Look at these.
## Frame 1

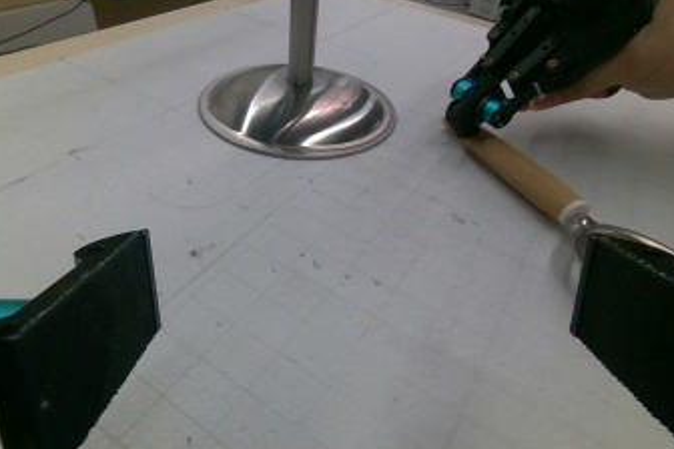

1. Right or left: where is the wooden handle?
Right.
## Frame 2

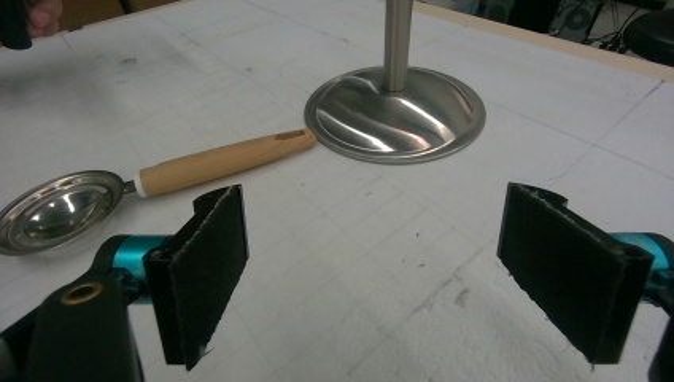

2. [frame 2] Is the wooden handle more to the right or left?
Left.
